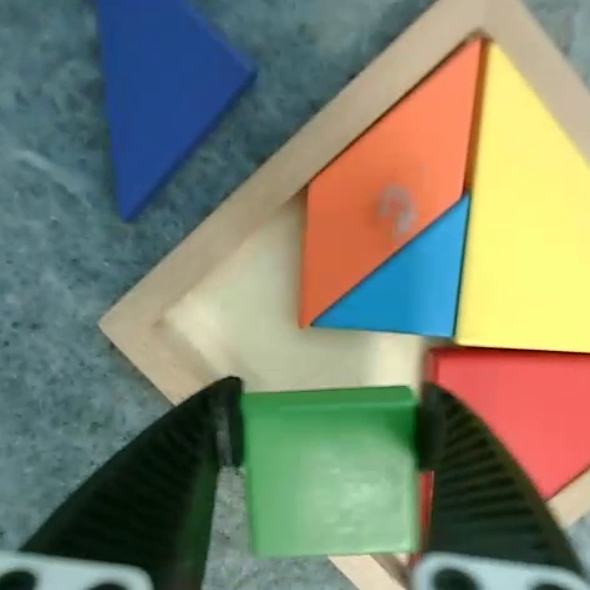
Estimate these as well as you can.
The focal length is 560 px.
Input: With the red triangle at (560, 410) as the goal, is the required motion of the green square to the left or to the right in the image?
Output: right
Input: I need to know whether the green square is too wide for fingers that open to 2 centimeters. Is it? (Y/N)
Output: Y
